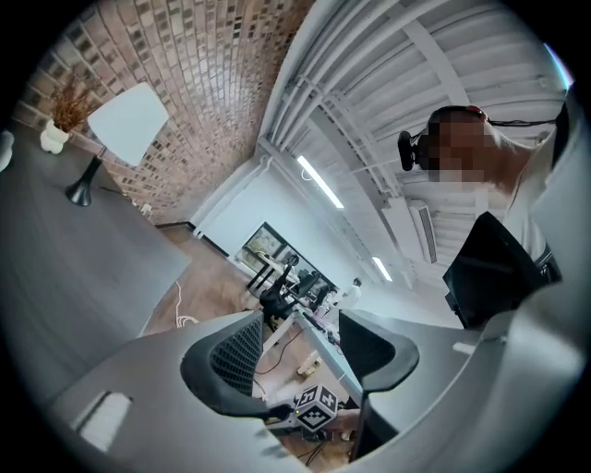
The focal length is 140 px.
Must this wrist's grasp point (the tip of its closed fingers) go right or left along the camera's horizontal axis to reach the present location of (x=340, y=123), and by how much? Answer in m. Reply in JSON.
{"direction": "right", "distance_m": 0.505}

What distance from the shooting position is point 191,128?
2.829ft

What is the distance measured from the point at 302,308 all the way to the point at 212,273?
5.439ft

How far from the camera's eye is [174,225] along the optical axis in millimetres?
2119

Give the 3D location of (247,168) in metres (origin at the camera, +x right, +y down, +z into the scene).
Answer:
(-1.248, -1.679, 3.076)

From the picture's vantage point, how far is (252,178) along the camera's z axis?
9.764 feet

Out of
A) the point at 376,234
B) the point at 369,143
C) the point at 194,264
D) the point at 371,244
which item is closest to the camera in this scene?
the point at 369,143

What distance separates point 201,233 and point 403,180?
12.817 feet

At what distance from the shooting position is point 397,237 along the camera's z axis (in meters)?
2.355

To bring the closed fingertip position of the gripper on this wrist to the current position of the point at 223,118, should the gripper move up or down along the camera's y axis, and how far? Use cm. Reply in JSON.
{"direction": "up", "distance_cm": 130.7}

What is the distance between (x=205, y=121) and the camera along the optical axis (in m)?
0.929

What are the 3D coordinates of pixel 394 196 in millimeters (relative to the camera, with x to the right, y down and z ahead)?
(1382, -601, 1755)

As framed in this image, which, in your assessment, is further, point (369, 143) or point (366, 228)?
point (366, 228)

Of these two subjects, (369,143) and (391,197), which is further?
(391,197)

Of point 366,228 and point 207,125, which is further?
point 366,228

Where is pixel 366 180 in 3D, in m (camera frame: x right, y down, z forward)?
(1.112, -0.953, 2.107)

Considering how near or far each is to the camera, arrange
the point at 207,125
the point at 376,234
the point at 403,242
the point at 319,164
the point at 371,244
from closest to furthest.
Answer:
1. the point at 207,125
2. the point at 403,242
3. the point at 319,164
4. the point at 376,234
5. the point at 371,244

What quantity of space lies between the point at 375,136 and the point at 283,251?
3254 millimetres

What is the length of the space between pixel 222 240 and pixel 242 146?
2.064 metres

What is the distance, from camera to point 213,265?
2321mm

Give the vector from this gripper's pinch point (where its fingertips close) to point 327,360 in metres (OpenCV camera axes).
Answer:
(0.158, 0.681, 0.554)

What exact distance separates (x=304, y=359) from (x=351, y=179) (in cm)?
283.4

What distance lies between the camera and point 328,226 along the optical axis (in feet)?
13.058

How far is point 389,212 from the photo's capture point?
6.758ft

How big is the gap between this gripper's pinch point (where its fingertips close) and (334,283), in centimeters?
463.4

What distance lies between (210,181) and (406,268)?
4769mm

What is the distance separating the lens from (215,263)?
8.080ft
